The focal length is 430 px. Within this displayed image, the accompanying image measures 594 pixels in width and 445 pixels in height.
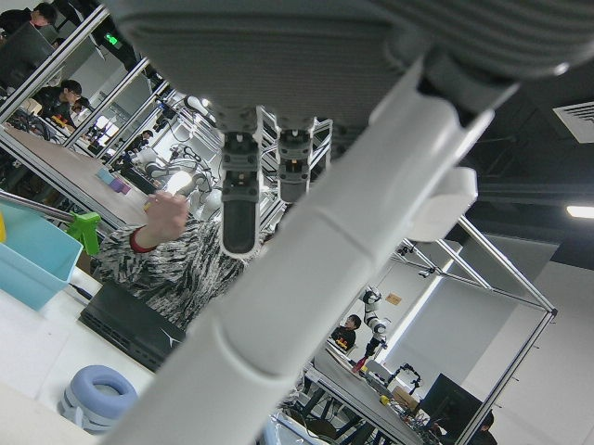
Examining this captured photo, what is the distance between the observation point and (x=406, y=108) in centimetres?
7.4

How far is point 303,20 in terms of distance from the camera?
0.257 feet

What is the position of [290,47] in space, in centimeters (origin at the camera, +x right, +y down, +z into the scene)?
(-0.2, -3.4, 8.4)

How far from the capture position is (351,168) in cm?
7.3

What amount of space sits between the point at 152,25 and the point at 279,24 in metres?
0.024

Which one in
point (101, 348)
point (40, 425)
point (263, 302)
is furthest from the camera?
point (101, 348)

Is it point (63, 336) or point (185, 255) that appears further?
point (185, 255)

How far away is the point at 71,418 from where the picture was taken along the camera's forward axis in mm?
466

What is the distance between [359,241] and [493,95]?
35 millimetres

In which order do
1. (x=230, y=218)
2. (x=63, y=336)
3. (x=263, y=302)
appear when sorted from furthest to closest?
(x=63, y=336)
(x=230, y=218)
(x=263, y=302)

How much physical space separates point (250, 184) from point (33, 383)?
42.7cm

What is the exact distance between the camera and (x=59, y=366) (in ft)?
1.908

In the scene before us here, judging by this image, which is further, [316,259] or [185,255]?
[185,255]

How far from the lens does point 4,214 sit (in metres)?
0.754

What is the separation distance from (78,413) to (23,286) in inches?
9.01

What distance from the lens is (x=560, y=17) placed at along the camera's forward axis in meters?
0.063

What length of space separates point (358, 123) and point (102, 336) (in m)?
0.791

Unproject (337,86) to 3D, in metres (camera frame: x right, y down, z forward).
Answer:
(0.009, -0.030, 0.096)

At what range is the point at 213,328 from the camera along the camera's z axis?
2.66 inches

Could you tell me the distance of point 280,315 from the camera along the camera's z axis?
66mm

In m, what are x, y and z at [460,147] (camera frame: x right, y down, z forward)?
(0.030, -0.013, 0.078)

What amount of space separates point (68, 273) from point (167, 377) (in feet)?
2.226

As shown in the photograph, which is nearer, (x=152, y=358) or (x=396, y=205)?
(x=396, y=205)
